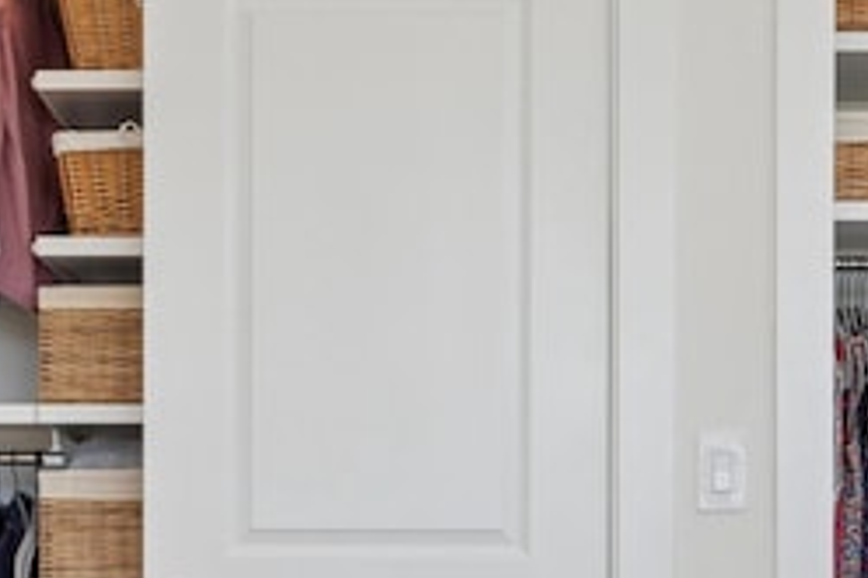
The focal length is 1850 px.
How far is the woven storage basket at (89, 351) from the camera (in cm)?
302.0
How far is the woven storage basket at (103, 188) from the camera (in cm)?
301.6
